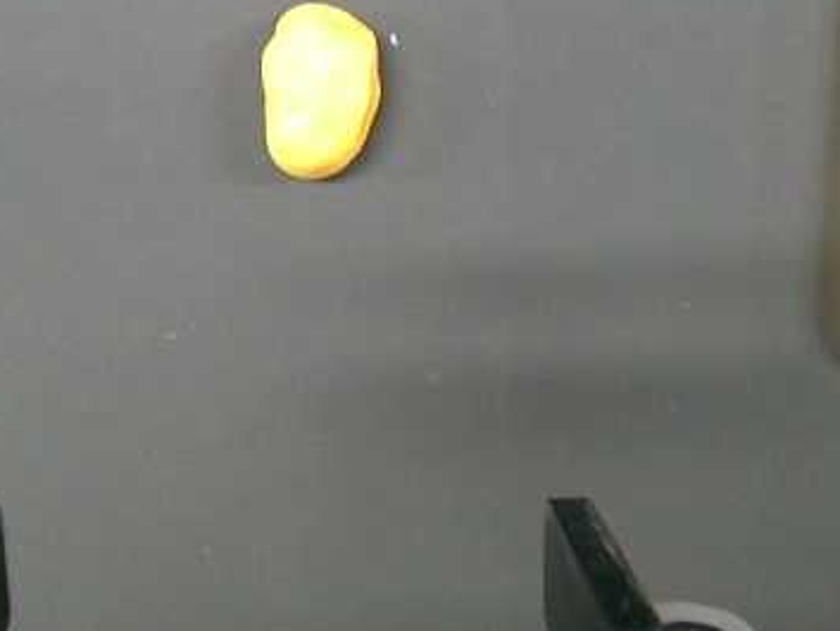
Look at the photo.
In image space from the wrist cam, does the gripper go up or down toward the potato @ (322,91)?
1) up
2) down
1)
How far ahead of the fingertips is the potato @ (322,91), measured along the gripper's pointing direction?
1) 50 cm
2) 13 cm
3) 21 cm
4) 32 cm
4)
